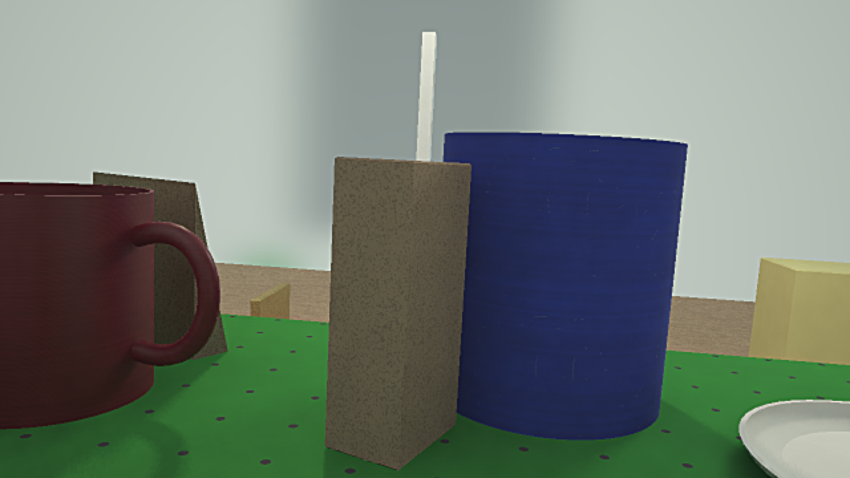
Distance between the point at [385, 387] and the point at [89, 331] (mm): 133
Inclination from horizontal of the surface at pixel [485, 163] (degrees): 90
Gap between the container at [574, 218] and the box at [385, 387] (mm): 11
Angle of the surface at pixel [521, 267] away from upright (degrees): 0
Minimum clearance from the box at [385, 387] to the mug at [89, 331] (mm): 63
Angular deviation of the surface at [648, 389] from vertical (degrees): 1
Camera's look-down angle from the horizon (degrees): 7
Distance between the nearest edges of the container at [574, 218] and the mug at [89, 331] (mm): 105
